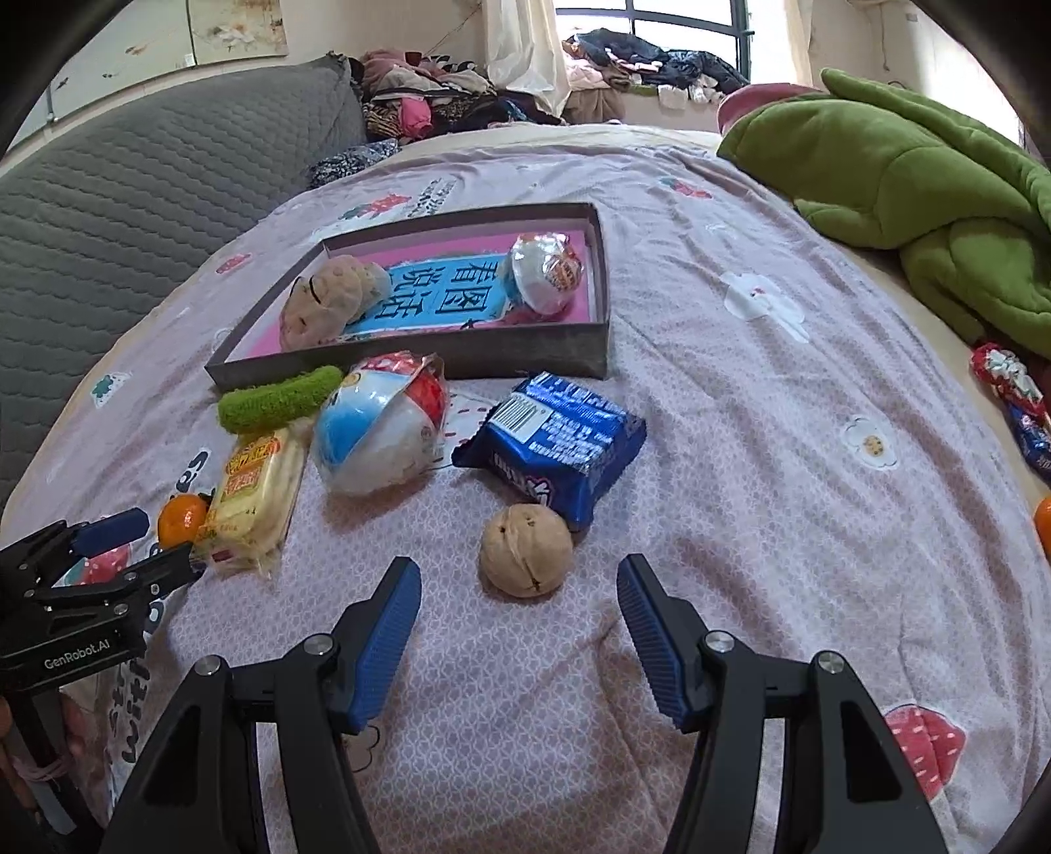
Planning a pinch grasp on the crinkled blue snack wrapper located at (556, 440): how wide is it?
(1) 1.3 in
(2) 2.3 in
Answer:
2
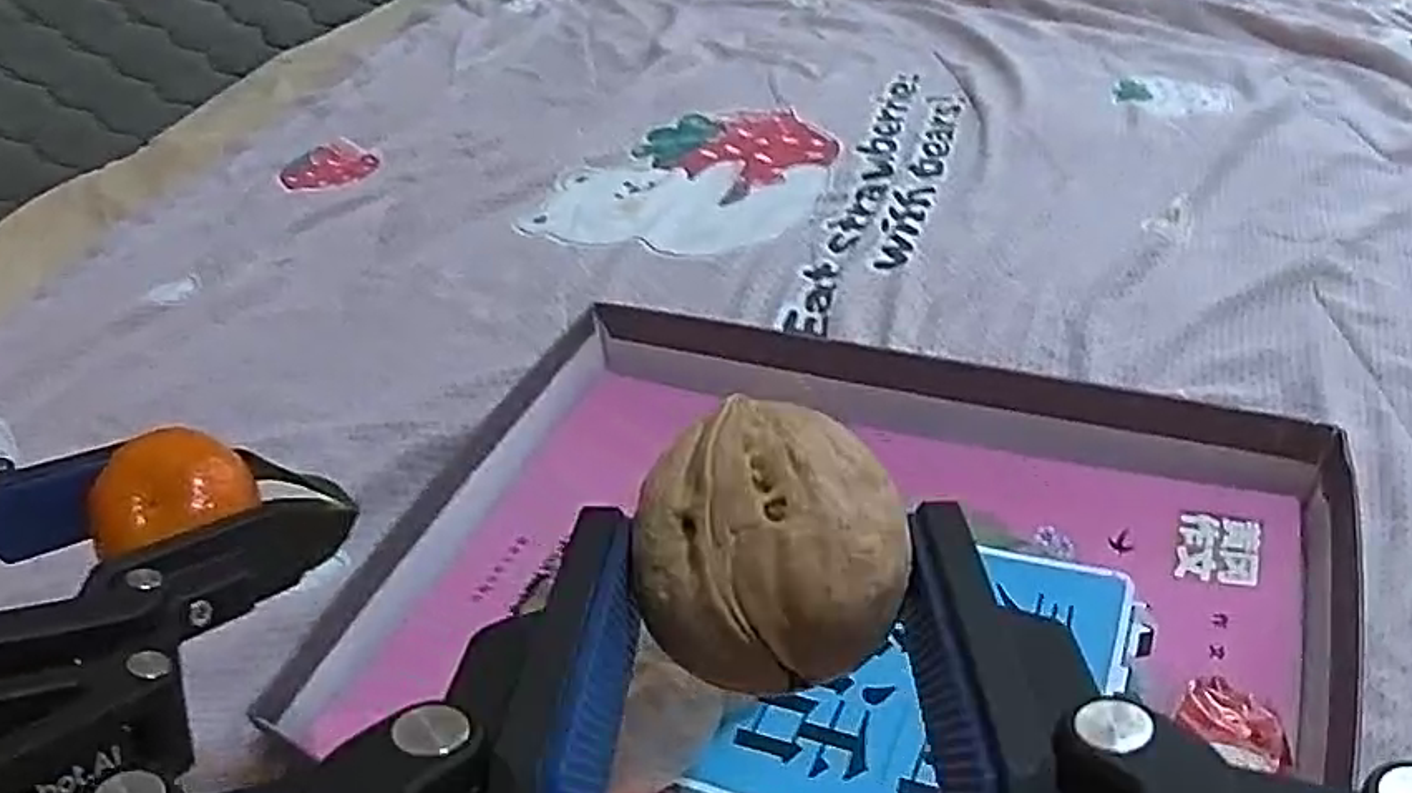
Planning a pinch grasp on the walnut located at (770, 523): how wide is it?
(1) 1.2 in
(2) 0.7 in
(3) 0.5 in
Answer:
1
